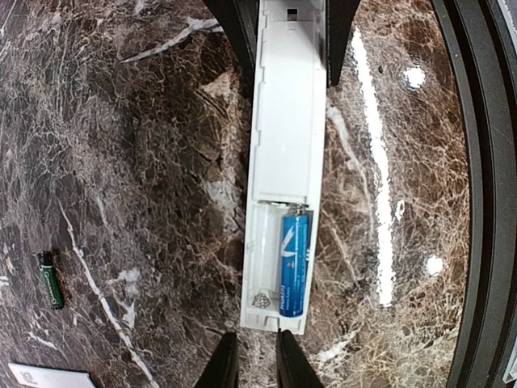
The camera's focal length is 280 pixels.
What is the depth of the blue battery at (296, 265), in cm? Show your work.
Actual size ≈ 1.0 cm
Edge pixels: (281, 265), (306, 266)
Size in pixels = √((306 − 281)² + (266 − 265)²) = 25 px
Distance from the camera = focal length × actual size / size in pixels = 280 × 1.0 / 25 = 11.2 cm
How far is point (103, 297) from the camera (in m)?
0.15
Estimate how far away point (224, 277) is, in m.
0.14
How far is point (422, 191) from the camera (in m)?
0.12
